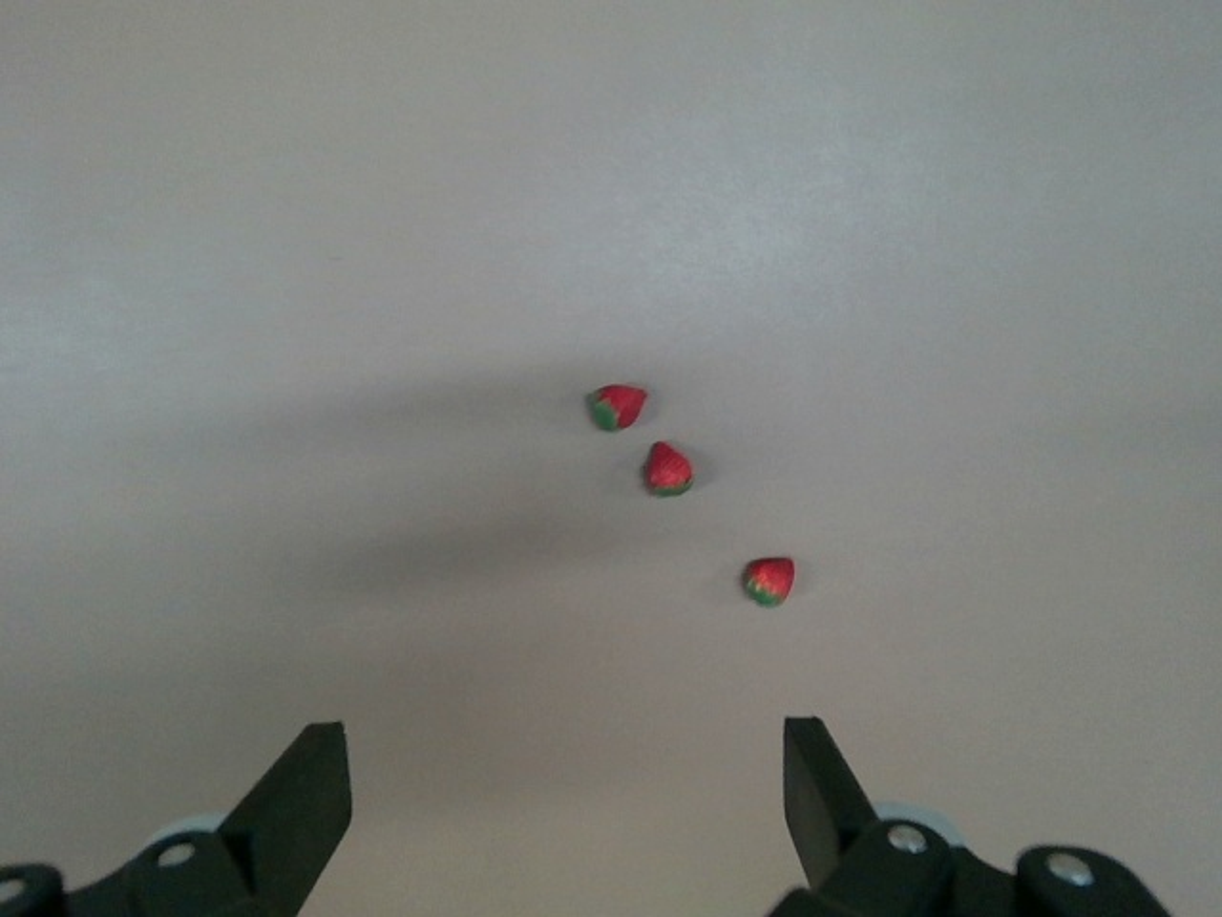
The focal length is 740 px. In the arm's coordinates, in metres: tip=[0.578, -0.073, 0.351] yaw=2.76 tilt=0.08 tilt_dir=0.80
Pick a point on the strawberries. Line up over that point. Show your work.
Strawberries: at (770, 579)
Spot straight below the gripper: (611, 447)
Gap right in the image ≈ 0.109 m
Gap up in the image ≈ -0.091 m
Image right, in the arm's axes = (cos(yaw), sin(yaw)) = (cos(2.76), sin(2.76)) = (-0.928, 0.372)
Image up, in the arm's axes = (-sin(yaw), cos(yaw)) = (-0.372, -0.928)
Move = gap right × image right + gap up × image up = 0.109 × (-0.928, 0.372) + (-0.091) × (-0.372, -0.928) = (-0.067, 0.125) m
New position = tip + move = (0.578, -0.073) + (-0.067, 0.125) = (0.511, 0.052) m
Distance to move = √((-0.067)² + 0.125²) = 0.142 m
Lined up before the move (within 0.02 m)? 0.142 ≥ 0.02, so no
